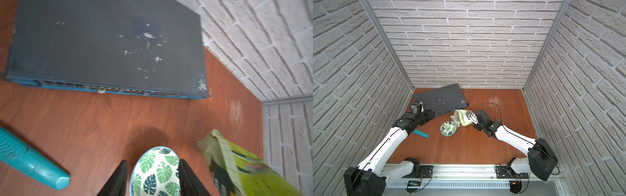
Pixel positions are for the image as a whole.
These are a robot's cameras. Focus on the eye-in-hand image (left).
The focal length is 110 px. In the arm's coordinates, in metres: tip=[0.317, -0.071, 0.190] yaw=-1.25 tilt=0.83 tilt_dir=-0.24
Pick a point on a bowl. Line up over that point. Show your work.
Bowl: pixel (157, 169)
Spot straight below the gripper: (114, 140)
Gap right in the picture ≈ 0.103 m
Gap up in the picture ≈ -0.069 m
Picture right, in the arm's axes = (cos(yaw), sin(yaw)) = (cos(-1.25), sin(-1.25)) = (0.315, -0.949)
Picture up, in the arm's axes = (-sin(yaw), cos(yaw)) = (0.949, 0.315)
Move = gap right × picture right + gap up × picture up = 0.103 × (0.315, -0.949) + (-0.069) × (0.949, 0.315) = (-0.033, -0.119) m
Target = tip + move = (0.317, -0.071) + (-0.033, -0.119) = (0.284, -0.190) m
Length of the move = √((-0.033)² + (-0.119)²) = 0.123 m
Already lined up (within 0.02 m)? 0.123 ≥ 0.02, so no
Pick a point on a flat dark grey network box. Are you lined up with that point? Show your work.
Flat dark grey network box: pixel (110, 47)
Spot straight below the gripper: (114, 140)
Gap right in the picture ≈ -0.030 m
Gap up in the picture ≈ 0.180 m
Picture right, in the arm's axes = (cos(yaw), sin(yaw)) = (cos(-1.25), sin(-1.25)) = (0.315, -0.949)
Picture up, in the arm's axes = (-sin(yaw), cos(yaw)) = (0.949, 0.315)
Move = gap right × picture right + gap up × picture up = -0.030 × (0.315, -0.949) + 0.180 × (0.949, 0.315) = (0.161, 0.085) m
Target = tip + move = (0.317, -0.071) + (0.161, 0.085) = (0.478, 0.014) m
Length of the move = √(0.161² + 0.085²) = 0.182 m
Lined up (within 0.02 m)? 0.182 ≥ 0.02, so no
